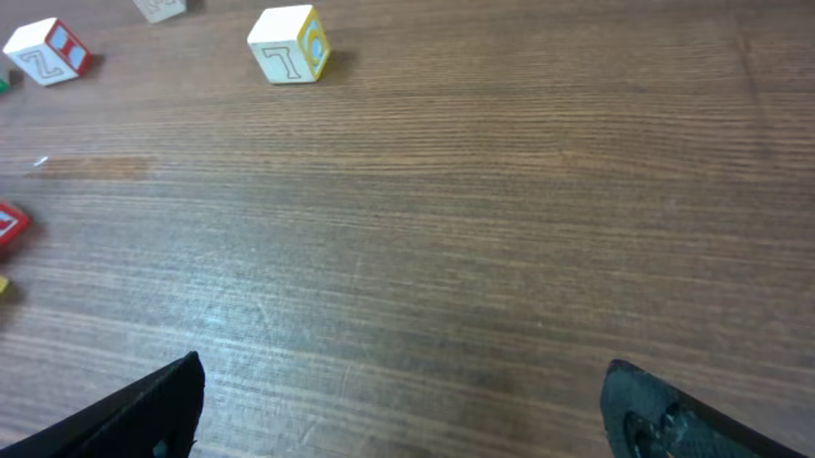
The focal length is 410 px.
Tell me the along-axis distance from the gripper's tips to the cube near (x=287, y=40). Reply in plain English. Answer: Only counting the approach direction, the cube near (x=287, y=40) is forward of the fingertip plane by 16.4 centimeters.
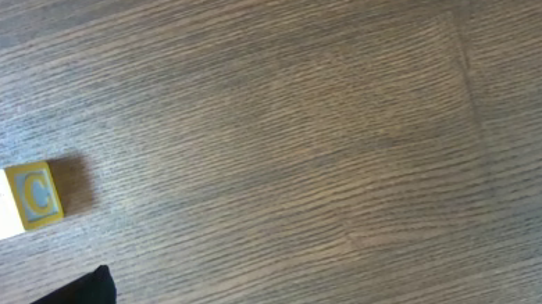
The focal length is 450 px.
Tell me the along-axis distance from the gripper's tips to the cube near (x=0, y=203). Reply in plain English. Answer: Only counting the approach direction, the cube near (x=0, y=203) is forward of the fingertip plane by 9.0 centimeters.
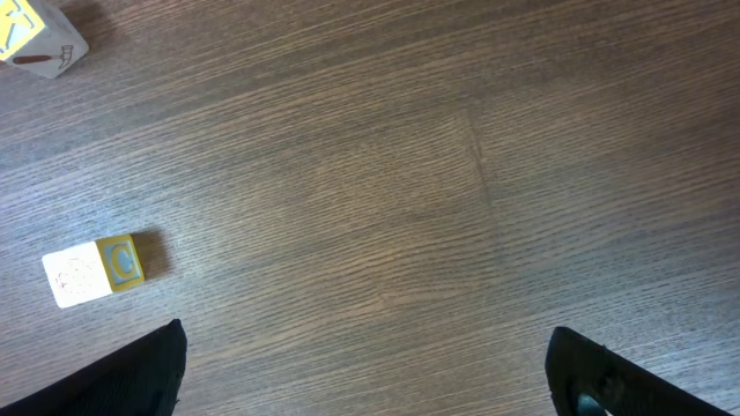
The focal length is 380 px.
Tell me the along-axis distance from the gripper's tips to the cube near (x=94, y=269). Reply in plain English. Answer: Only counting the approach direction, the cube near (x=94, y=269) is forward of the fingertip plane by 9.0 centimeters.
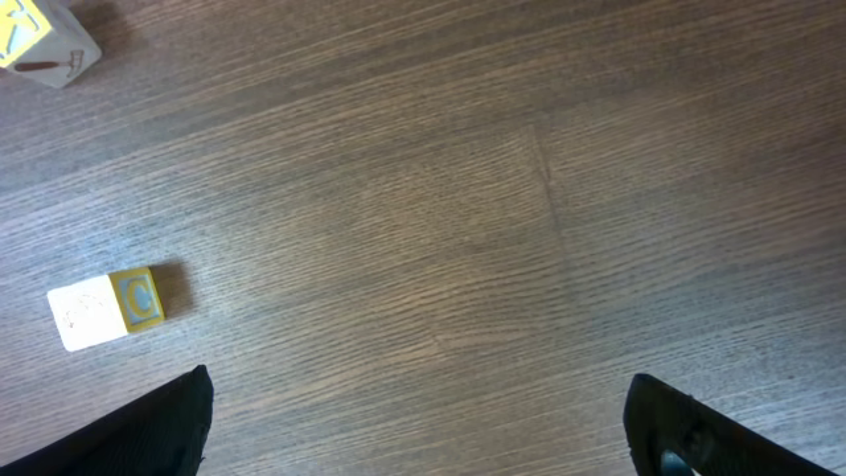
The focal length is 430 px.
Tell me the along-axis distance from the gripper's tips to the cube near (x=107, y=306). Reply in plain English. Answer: Only counting the approach direction, the cube near (x=107, y=306) is forward of the fingertip plane by 9.0 centimeters.
